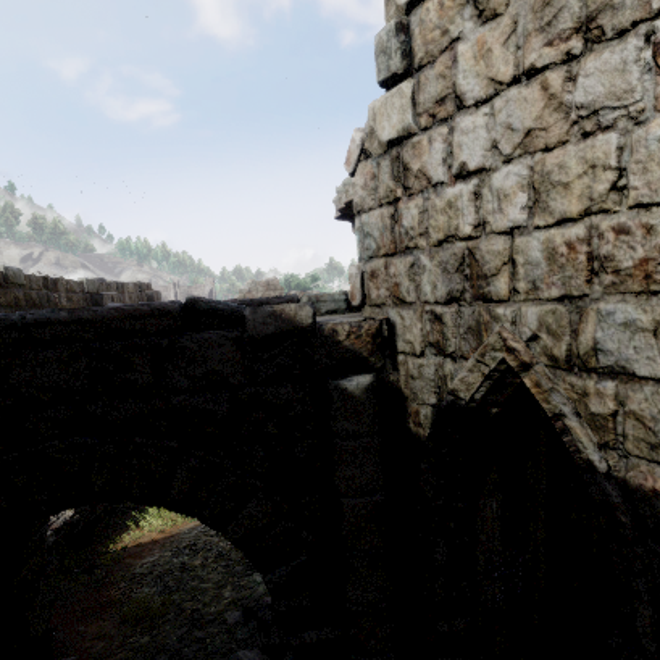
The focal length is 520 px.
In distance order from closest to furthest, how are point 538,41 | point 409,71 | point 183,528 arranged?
point 538,41 < point 409,71 < point 183,528

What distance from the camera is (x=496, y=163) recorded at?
3333mm

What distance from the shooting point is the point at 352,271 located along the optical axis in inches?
195

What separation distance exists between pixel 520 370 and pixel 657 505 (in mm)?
1094

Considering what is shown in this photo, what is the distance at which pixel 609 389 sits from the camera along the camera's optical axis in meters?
2.69

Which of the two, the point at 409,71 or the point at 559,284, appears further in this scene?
the point at 409,71

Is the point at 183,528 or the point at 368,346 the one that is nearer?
the point at 368,346

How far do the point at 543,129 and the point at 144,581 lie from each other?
10.6 metres

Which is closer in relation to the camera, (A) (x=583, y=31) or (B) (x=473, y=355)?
(A) (x=583, y=31)

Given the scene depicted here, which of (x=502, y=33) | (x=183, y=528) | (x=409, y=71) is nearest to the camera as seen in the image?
(x=502, y=33)

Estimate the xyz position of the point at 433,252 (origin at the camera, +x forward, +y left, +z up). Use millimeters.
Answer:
(3962, -788, 565)

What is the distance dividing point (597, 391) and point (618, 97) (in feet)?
4.80

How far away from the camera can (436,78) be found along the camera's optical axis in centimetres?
379

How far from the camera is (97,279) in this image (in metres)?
17.0

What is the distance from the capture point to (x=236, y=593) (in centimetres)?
911

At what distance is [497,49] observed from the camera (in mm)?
3266

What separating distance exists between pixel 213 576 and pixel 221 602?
3.81 ft

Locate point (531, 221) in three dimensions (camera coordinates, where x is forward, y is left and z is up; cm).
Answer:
(310, -120, 63)

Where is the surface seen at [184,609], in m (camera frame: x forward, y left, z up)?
(8.73, 2.56, -4.95)

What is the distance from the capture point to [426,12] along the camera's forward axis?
12.6ft

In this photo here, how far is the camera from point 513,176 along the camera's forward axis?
321 centimetres

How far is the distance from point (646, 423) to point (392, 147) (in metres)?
2.86

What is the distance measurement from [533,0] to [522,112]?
542mm
